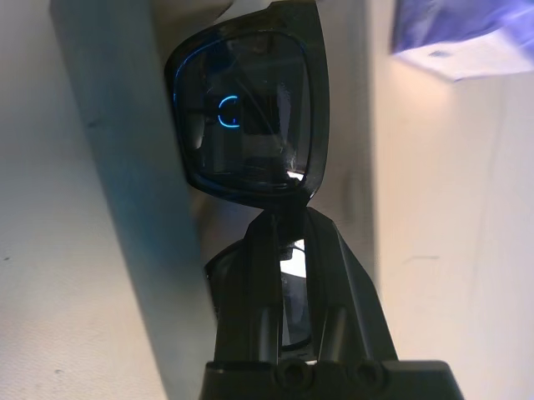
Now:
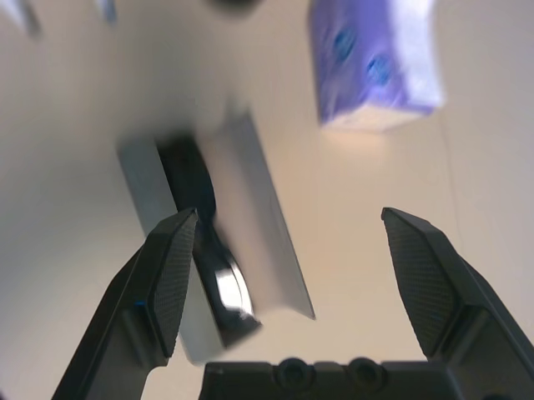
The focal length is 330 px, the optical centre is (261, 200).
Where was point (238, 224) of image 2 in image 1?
hidden
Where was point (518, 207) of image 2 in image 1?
out of view
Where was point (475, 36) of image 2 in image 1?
out of view
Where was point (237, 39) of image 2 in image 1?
out of view
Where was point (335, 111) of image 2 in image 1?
[424, 36]
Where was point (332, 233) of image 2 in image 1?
[375, 214]
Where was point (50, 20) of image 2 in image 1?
out of view
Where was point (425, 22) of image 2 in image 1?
out of view
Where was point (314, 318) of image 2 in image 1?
hidden
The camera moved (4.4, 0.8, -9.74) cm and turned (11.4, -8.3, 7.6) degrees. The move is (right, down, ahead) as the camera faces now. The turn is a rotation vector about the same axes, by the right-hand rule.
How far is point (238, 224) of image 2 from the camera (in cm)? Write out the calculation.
In image 1: hidden, so can't triangulate
Depth by eye ≈ 25.1 cm
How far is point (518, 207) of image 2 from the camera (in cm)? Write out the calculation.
In image 1: out of view, so can't triangulate
Depth by eye ≈ 44.6 cm
